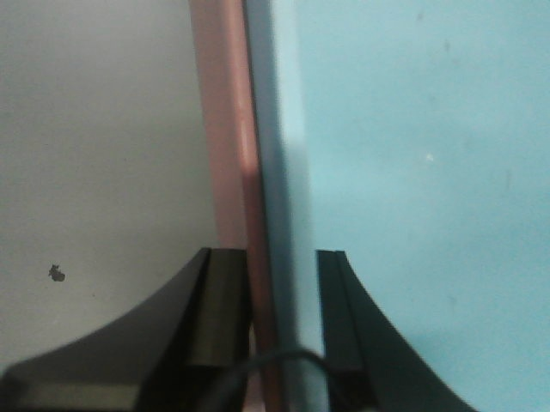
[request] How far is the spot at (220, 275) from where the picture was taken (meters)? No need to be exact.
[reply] Close to 0.10 meters.
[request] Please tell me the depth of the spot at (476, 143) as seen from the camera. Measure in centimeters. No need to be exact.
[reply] Looks like 20 centimeters.
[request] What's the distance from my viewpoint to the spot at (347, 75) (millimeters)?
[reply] Approximately 196 millimeters.
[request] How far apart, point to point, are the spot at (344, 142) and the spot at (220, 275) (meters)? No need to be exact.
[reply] Just about 0.12 meters.
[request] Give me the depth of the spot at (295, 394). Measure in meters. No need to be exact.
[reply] Approximately 0.09 meters.
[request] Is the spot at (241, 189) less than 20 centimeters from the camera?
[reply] yes
